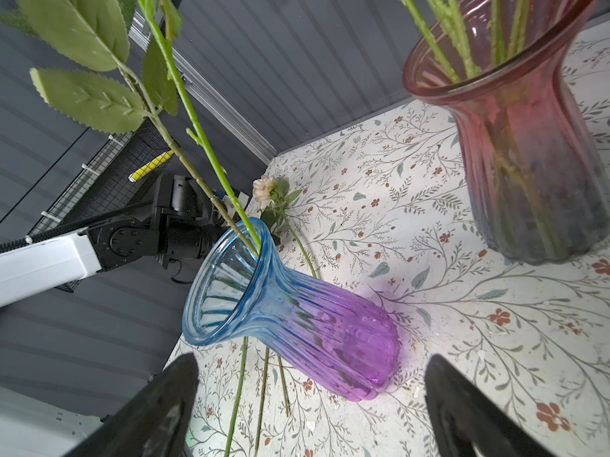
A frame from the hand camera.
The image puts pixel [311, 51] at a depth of 56.9 centimeters.
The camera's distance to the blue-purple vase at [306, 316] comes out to 22.0 centimeters.
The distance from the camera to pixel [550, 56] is 11.8 centimeters.
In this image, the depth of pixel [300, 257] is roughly 51.9 centimeters.
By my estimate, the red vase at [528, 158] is 17.2 centimeters from the camera.
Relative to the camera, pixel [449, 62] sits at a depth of 18.1 centimeters.
